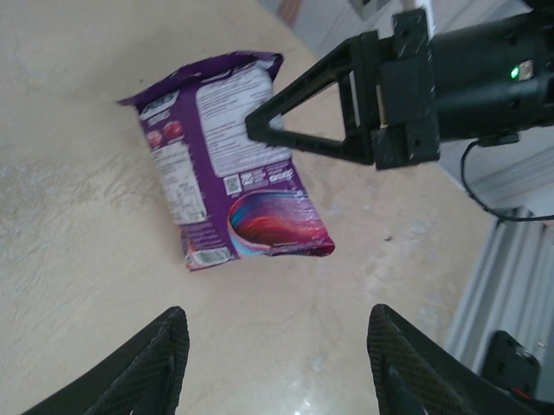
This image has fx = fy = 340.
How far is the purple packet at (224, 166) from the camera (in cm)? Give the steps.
Physical size ≈ 13.8 cm
Endpoints: (195, 63), (249, 255)
Apparent size = √((249 − 195)² + (255 − 63)²) = 199 px
Depth = focal length × physical size / apparent size = 340 × 13.8 / 199 = 23.6 cm
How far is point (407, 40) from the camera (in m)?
0.139
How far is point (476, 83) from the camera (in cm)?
15.6
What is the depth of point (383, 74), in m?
0.144
